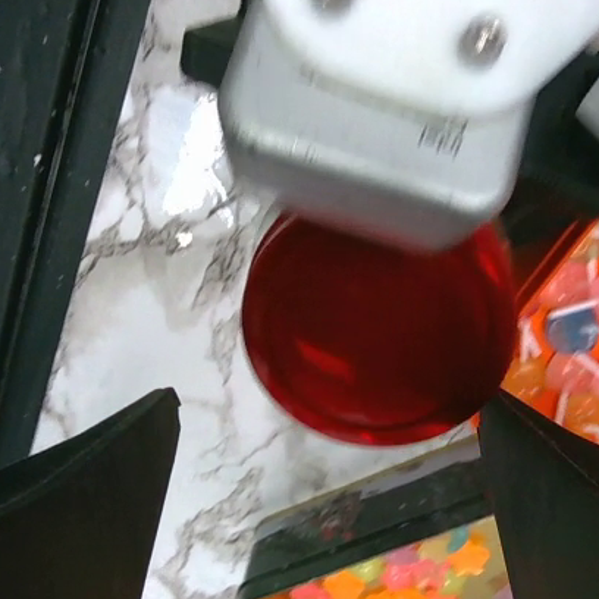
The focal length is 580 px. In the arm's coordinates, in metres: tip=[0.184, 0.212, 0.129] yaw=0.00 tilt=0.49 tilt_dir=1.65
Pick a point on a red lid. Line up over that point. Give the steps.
Red lid: pixel (382, 344)
Spot straight below the gripper: (325, 400)
Offset right in the picture ≈ 0.014 m
Offset up in the picture ≈ 0.023 m
Picture right, in the arm's axes = (cos(yaw), sin(yaw)) = (cos(0.00), sin(0.00)) = (1.000, 0.000)
Picture up, in the arm's axes = (-sin(yaw), cos(yaw)) = (0.000, 1.000)
Move = offset right × picture right + offset up × picture up = 0.014 × (1.000, 0.000) + 0.023 × (0.000, 1.000) = (0.014, 0.023) m
New position = tip + move = (0.184, 0.212) + (0.014, 0.023) = (0.198, 0.235) m
Distance to move = √(0.014² + 0.023²) = 0.027 m
Lined up before moving (within 0.02 m)? 0.027 ≥ 0.02, so no
